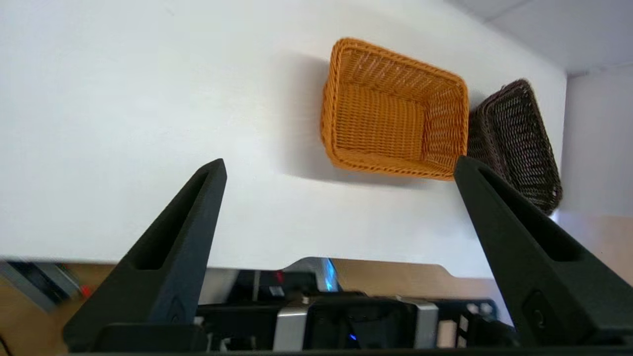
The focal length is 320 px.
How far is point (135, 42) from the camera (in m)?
0.421
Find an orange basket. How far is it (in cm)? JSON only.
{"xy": [394, 114], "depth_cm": 62.1}
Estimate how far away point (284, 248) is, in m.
0.516
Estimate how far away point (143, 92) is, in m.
0.425
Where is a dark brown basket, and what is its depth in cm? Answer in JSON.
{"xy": [508, 141], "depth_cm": 72.0}
